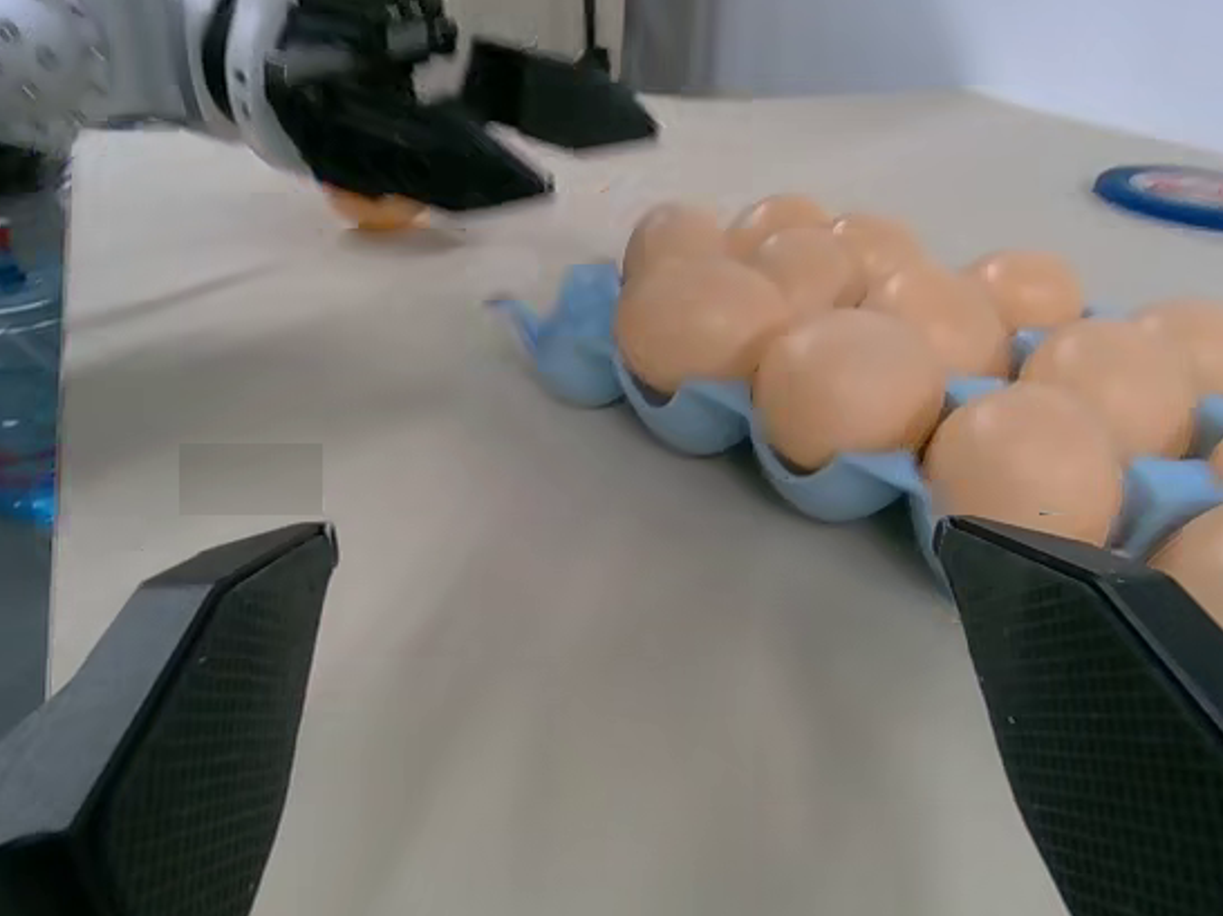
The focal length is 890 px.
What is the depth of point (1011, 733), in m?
0.088
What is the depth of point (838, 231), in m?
0.308
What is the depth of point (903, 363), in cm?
21.5
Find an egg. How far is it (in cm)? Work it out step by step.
Position in the image: (850, 384)
Endpoints: (756, 402), (943, 368)
Span in pixels = sqrt((943 - 756)^2 + (402 - 368)^2) = 190 px
True span: about 4.8 cm
Depth = focal length * true span / span in pixels = 890 * 4.8 / 190 = 22.5 cm
